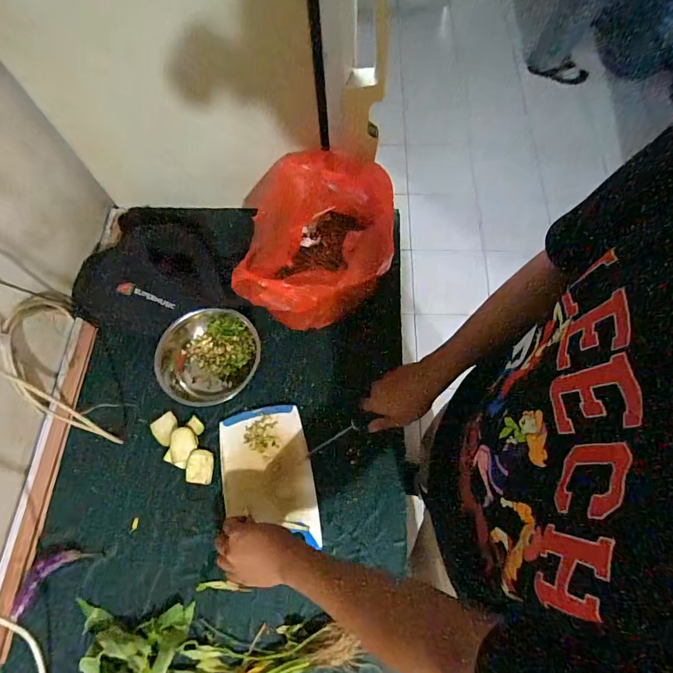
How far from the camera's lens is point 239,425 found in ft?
2.31

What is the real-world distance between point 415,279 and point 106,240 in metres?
1.06

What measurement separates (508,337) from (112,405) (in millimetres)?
654

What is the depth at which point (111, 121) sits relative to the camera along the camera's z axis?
74.2cm

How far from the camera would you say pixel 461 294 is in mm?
1610

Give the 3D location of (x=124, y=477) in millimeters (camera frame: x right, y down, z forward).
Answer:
(-357, 238, 683)

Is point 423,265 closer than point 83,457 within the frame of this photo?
No

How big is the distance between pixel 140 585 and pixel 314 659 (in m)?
0.28

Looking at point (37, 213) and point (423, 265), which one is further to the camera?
point (423, 265)

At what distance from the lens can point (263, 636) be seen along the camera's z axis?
1.961 feet

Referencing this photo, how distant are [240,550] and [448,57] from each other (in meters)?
0.96

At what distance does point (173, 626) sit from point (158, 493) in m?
0.19

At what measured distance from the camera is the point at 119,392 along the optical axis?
2.366 feet

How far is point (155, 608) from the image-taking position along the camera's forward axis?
1.986 feet

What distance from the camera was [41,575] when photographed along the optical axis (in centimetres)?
63.0

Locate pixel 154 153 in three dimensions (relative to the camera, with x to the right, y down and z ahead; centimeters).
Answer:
(-36.4, -36.6, 81.0)

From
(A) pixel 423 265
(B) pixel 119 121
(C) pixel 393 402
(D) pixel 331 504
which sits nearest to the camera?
(C) pixel 393 402

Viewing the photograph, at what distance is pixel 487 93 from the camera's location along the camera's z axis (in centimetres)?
94.7

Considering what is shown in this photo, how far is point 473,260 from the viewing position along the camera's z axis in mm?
1578

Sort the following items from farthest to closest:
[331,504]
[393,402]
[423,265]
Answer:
[423,265]
[331,504]
[393,402]

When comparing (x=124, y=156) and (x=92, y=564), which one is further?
(x=124, y=156)

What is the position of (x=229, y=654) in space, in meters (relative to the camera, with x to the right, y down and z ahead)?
(-0.155, 0.460, 0.586)

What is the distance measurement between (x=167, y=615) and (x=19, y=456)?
0.38 metres
